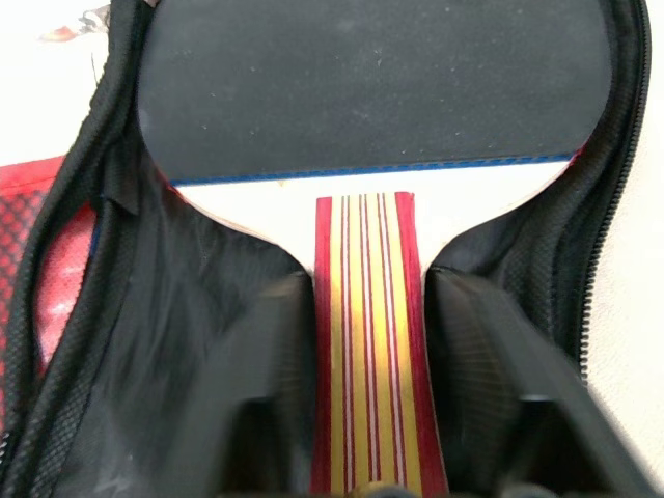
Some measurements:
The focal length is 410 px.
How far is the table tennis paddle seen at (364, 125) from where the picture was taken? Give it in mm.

About 116 mm.

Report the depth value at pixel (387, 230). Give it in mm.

About 99 mm.

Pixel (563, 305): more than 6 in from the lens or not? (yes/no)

No.

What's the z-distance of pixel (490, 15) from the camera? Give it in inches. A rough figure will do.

About 5 in.

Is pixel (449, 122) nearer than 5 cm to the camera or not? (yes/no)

No.

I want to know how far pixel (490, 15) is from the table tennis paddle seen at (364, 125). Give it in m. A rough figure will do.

About 0.06 m.

